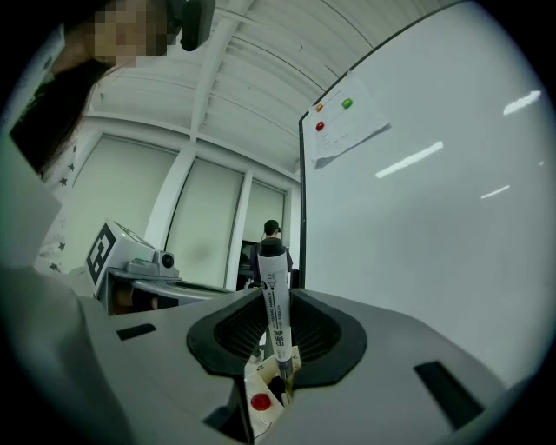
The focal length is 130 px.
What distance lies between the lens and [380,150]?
118 millimetres

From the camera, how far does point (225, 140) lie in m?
1.495

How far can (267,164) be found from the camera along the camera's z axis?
5.841 feet

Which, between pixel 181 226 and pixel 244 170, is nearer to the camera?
pixel 181 226

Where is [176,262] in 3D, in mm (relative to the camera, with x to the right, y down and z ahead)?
(-1085, 416, 1157)

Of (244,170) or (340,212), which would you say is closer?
(340,212)

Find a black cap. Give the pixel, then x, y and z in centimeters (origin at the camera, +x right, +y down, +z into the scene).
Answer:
(272, 248), at (-0.5, 1.8, 9.1)

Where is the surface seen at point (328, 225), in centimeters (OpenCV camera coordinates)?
(6.7, 0.4, 16.9)

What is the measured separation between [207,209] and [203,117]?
1.147 metres

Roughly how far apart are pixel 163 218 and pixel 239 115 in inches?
55.86

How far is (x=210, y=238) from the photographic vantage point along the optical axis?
4.601ft

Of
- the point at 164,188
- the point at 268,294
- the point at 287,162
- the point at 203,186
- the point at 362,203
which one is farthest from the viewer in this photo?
the point at 287,162

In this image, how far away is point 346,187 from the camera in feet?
0.511

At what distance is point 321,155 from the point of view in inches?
8.12

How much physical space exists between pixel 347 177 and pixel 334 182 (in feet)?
0.065

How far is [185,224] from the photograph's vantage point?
127.8 cm

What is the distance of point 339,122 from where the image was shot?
7.06 inches

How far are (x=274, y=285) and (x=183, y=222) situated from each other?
5.198 feet
